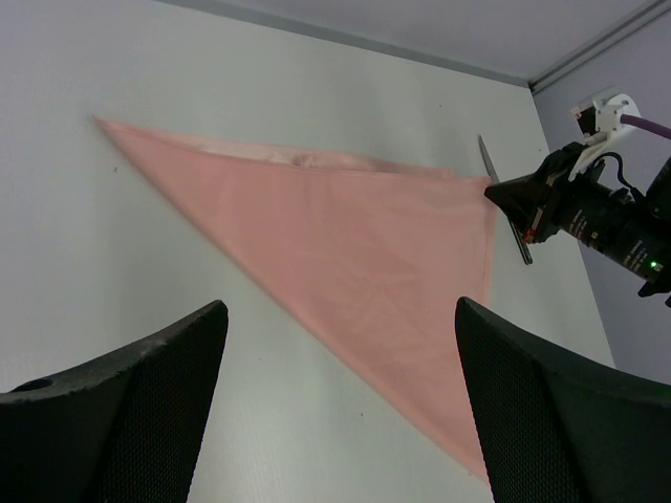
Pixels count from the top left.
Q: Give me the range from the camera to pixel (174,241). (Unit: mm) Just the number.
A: 402
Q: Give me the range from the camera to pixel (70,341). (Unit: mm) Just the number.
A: 339
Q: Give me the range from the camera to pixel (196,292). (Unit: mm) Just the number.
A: 401
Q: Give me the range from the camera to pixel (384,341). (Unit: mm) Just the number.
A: 499
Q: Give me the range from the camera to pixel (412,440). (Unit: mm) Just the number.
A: 487
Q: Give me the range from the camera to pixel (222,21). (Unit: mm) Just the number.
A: 498
